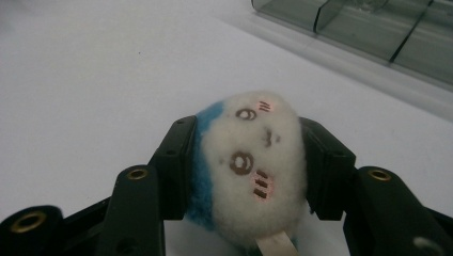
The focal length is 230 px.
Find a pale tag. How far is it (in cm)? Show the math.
Position in the image: (275, 244)
Opposite edges: (256, 243), (292, 243)
Apparent size = 292 − 256 = 36 px
Real size ≈ 1.1 cm
Depth = focal length × real size ÷ apparent size = 230 × 1.1 ÷ 36 = 7.0 cm
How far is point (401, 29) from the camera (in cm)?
19.3
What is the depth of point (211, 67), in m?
0.172
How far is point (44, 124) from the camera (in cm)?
14.8
